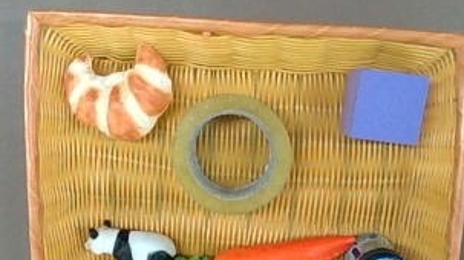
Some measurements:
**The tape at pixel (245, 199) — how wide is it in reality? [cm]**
Maybe 11 centimetres.

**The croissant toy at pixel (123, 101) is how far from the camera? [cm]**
It's about 54 centimetres away.

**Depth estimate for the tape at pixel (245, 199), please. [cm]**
About 58 centimetres from the camera.

